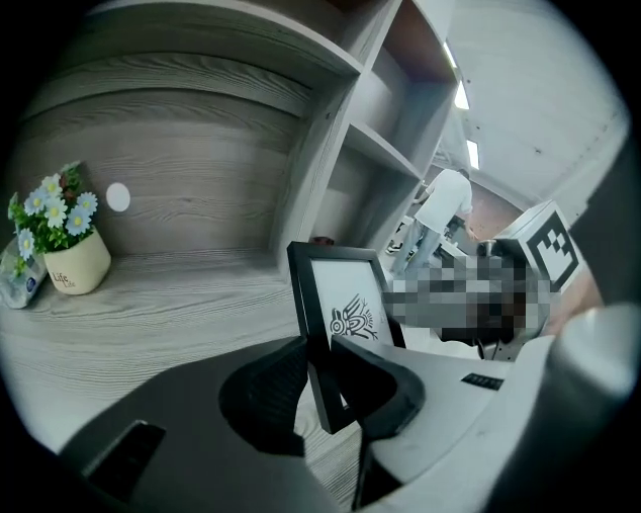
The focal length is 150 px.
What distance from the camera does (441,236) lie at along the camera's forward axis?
5.577ft

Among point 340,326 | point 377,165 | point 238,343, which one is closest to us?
point 340,326

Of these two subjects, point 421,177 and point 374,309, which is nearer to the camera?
point 374,309

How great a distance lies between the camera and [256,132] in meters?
0.204

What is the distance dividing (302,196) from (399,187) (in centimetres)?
27.2

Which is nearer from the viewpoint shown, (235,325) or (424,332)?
(235,325)

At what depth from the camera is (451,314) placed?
9.8 centimetres

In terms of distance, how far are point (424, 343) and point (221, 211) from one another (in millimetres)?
485

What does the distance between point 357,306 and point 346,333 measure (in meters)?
0.028

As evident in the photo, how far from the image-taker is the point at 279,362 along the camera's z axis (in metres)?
0.067

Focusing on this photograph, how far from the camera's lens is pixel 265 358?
0.064m

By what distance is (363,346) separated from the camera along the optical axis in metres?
0.083

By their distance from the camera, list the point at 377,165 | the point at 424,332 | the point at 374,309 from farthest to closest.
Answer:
the point at 377,165 → the point at 424,332 → the point at 374,309

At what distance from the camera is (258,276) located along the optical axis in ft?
0.897

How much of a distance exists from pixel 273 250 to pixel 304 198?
158mm

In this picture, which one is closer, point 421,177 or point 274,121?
point 274,121

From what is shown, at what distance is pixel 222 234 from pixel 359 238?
0.370 m

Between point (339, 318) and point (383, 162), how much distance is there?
35.8 centimetres

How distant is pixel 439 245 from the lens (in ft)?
5.891

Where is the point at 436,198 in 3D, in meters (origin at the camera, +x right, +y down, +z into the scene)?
(1.427, -0.715, 1.553)

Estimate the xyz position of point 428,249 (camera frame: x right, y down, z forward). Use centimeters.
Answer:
(141.5, -9.5, 176.2)

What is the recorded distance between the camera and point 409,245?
6.228 ft

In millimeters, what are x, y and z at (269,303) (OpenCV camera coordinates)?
(-83, 76, 235)
